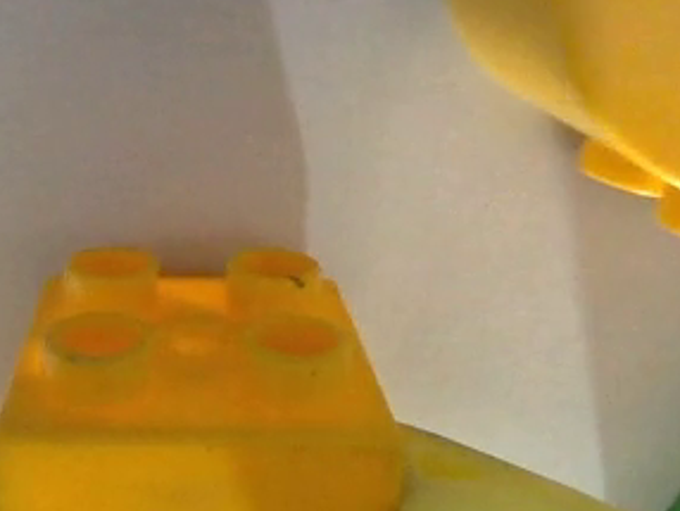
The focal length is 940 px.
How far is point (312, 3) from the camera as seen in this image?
0.095m

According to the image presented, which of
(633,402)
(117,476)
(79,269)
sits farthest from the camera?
(633,402)

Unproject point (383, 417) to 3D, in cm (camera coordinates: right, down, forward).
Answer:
(0.3, 1.2, 7.4)

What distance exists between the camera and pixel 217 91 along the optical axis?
0.316 feet

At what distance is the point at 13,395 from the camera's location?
7.0 cm

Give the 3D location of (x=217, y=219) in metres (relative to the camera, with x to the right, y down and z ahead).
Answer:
(-0.013, -0.004, 0.101)

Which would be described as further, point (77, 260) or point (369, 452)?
point (77, 260)

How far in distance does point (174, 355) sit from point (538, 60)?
37 mm

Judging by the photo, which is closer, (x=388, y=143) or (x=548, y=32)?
(x=548, y=32)

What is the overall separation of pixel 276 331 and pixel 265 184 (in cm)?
2.5

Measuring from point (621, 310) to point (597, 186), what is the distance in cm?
1.5

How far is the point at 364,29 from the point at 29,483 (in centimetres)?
5.6

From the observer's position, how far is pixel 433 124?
0.102 meters

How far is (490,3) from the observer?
0.268 ft

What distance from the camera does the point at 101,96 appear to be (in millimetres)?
94

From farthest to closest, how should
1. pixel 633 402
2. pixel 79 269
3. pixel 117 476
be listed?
pixel 633 402 → pixel 79 269 → pixel 117 476

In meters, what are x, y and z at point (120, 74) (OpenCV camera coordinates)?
(-0.023, -0.019, 0.094)

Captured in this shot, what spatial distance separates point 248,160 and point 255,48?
0.012m

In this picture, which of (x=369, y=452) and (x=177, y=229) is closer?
(x=369, y=452)

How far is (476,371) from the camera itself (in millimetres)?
113

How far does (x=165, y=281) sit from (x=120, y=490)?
0.093ft

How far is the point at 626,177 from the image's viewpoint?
9.6 centimetres

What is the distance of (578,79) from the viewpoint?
69 mm
